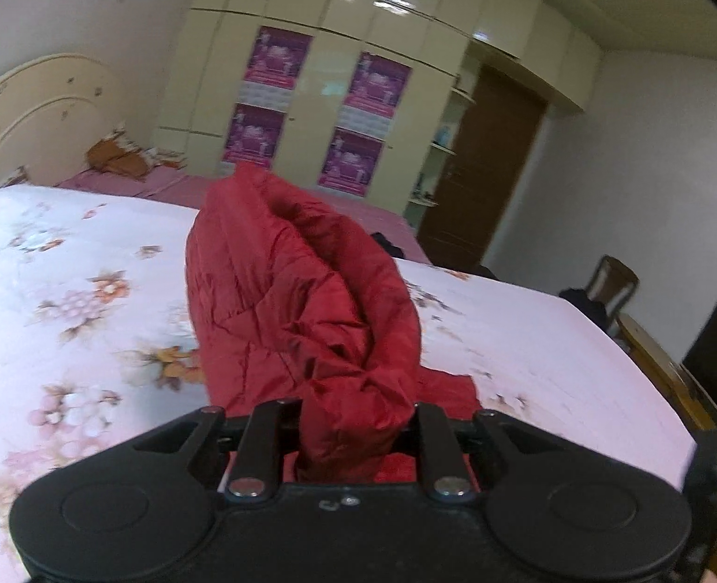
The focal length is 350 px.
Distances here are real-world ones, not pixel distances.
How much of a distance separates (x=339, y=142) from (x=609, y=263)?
210.3 cm

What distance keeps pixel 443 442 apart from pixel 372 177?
2.576 meters

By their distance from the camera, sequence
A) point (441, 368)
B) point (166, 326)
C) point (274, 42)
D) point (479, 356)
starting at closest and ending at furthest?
point (166, 326) → point (441, 368) → point (479, 356) → point (274, 42)

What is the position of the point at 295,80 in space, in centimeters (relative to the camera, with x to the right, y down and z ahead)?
(-42.5, -144.3, 205.1)

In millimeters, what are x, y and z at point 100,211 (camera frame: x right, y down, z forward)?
(-499, -161, 531)

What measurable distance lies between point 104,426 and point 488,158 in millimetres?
3351

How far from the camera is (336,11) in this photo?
181.1 cm

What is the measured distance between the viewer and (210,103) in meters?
2.021

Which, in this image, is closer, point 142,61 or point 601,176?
point 142,61

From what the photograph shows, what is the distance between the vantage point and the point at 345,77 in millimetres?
2090

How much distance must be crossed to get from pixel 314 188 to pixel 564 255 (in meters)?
2.059

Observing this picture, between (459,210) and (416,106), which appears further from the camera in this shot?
(459,210)

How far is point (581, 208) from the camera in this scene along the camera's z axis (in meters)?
2.387

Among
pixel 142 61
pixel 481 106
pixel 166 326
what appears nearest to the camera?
pixel 166 326

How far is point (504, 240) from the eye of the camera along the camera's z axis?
3.332 m

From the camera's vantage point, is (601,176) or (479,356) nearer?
(479,356)

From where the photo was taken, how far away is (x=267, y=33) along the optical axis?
1.831m

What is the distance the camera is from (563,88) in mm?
2241

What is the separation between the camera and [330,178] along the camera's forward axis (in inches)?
96.50

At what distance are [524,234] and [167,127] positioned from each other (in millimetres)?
3169

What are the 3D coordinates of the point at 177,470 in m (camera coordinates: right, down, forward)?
(-0.038, 0.037, 0.059)

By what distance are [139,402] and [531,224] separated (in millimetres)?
3342

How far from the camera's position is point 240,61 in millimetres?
1908
